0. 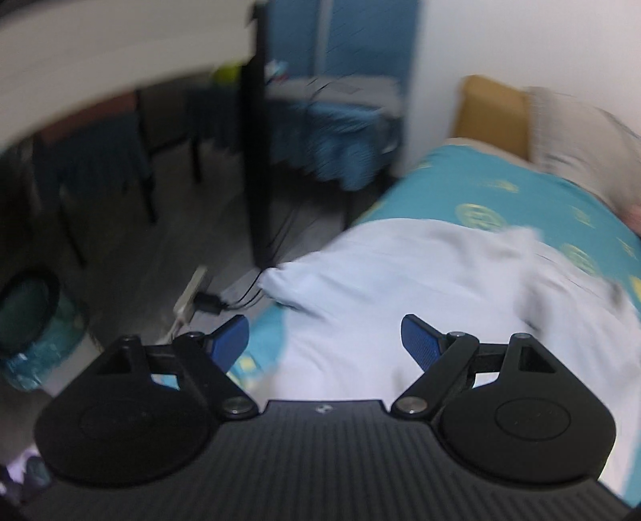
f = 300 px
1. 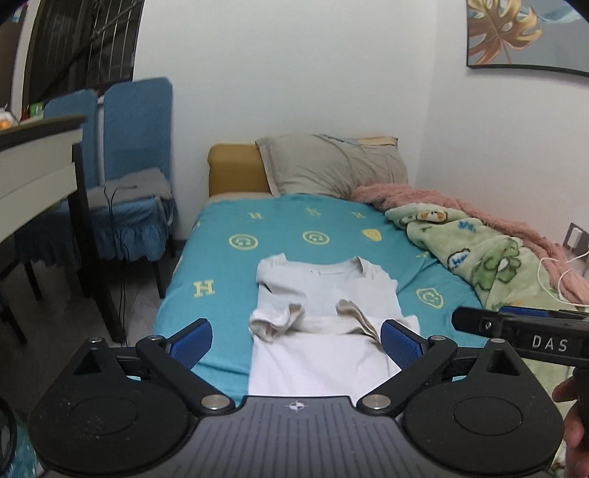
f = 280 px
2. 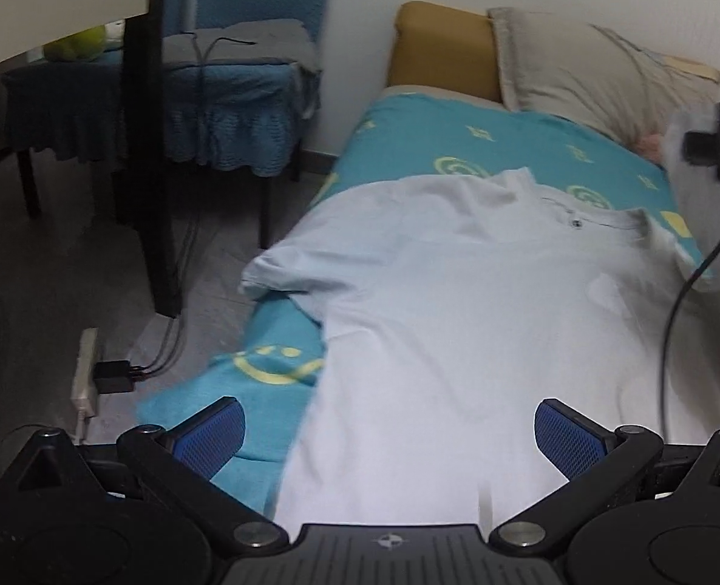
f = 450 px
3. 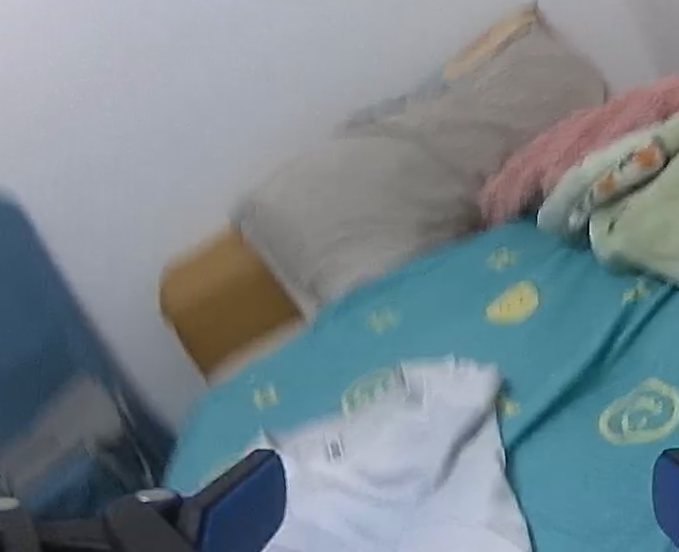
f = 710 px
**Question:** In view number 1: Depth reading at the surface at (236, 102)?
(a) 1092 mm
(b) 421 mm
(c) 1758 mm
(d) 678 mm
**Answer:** a

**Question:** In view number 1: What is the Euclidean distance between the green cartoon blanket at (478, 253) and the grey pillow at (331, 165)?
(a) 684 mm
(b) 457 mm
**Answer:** a

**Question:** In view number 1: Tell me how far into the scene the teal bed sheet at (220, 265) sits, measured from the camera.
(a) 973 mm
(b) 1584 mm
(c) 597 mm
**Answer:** c

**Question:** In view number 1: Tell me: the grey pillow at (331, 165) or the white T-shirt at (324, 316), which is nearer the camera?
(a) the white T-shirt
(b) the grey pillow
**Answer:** a

